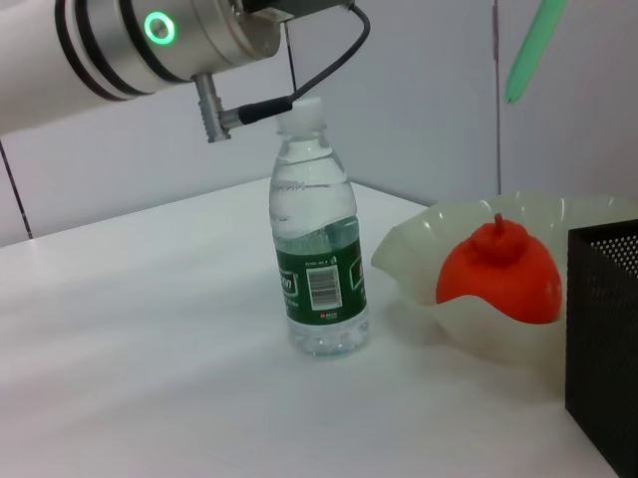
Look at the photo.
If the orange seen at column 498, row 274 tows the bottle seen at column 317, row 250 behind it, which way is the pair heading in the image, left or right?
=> right
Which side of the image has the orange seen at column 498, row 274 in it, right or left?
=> right
